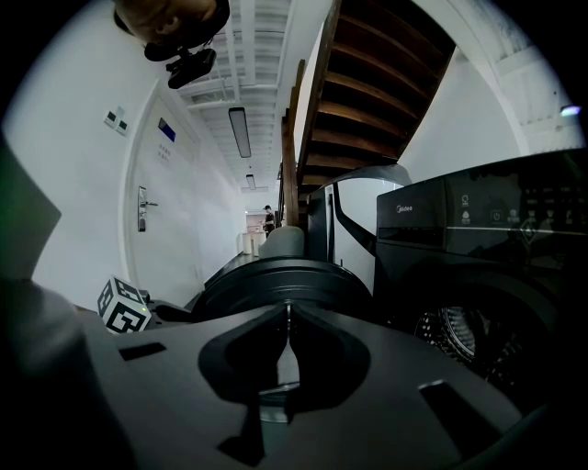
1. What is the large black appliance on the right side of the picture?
A washing machine
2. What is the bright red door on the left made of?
The door is white, not red.
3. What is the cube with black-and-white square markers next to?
The marker cube is next to the dark gripper, on its left side.
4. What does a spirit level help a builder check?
It helps check whether a surface is perfectly horizontal or vertical.
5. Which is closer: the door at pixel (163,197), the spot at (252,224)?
door at pixel (163,197)
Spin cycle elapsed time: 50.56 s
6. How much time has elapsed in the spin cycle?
The elapsed time is 50.56 seconds.
